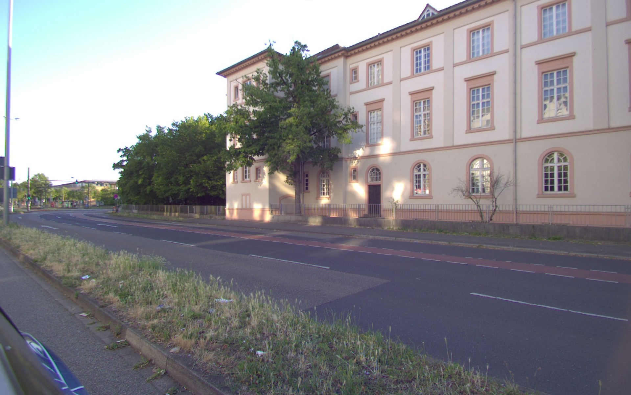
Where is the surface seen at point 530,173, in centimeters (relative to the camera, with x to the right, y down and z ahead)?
(1157, -116, 1725)

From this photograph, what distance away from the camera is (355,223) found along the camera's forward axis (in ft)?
64.4

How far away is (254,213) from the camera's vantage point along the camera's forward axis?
26279mm

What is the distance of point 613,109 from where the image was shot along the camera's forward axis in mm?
15162

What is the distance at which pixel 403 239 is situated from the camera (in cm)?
1441

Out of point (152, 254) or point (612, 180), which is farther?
point (612, 180)

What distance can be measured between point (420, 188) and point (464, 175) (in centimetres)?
629

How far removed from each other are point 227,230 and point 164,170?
17949mm

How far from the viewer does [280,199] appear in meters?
26.0

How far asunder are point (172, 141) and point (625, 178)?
117ft

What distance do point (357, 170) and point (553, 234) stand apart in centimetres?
1346

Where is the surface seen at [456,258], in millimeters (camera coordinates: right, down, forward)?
(4172, 1724, 9355)

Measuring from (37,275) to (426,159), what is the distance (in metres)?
19.7

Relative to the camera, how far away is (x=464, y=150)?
19.5m

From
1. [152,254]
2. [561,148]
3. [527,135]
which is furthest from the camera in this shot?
[527,135]

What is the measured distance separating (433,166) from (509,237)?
7608 mm

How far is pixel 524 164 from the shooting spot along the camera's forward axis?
17438mm

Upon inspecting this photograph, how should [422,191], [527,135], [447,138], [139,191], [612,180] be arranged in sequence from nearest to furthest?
[612,180], [527,135], [447,138], [422,191], [139,191]

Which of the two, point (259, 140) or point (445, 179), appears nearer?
point (445, 179)

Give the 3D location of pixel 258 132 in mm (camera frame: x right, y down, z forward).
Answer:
(-3561, -4231, 22479)

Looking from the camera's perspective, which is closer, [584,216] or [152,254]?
[152,254]

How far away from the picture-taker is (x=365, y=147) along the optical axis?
2429cm

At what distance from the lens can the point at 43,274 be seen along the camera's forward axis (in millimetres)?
6520
